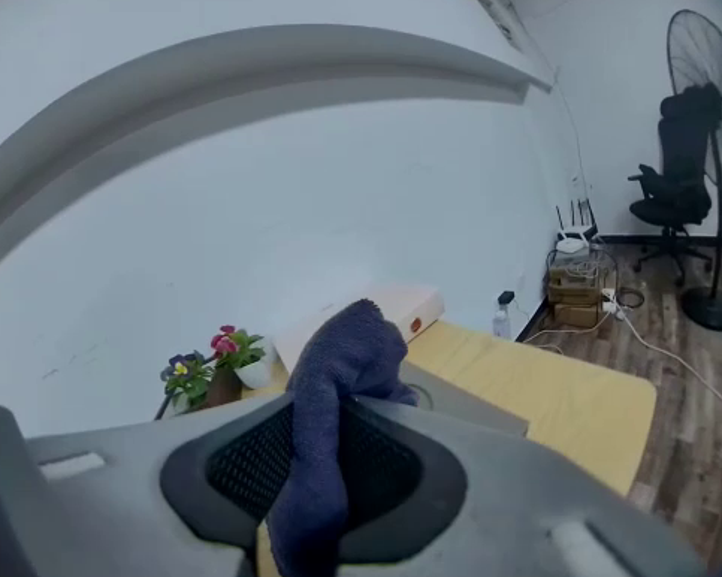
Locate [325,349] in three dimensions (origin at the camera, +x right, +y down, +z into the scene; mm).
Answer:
(-16, 27, 98)

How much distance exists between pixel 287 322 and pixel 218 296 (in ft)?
0.589

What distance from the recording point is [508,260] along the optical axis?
105.6 cm

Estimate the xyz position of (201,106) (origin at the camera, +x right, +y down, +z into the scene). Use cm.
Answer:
(-36.8, -44.9, 36.9)

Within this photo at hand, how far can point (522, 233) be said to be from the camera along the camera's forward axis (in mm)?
1126

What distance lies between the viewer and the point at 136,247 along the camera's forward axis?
0.346 metres

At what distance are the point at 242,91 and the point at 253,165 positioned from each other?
0.218m

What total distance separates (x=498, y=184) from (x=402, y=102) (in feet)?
2.009

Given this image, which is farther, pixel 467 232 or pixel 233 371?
pixel 467 232

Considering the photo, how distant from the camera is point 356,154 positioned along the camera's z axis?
1.948 ft

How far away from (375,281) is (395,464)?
0.590 metres

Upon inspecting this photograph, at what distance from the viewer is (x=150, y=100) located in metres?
0.291

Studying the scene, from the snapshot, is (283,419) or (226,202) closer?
(283,419)

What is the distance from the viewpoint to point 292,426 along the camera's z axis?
0.290 feet

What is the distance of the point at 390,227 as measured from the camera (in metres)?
0.672

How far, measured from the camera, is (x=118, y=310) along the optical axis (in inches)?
13.14

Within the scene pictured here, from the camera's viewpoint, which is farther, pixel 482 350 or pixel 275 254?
pixel 275 254

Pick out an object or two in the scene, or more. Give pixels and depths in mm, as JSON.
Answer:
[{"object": "blue cloth", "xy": [334, 399], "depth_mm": 94}]
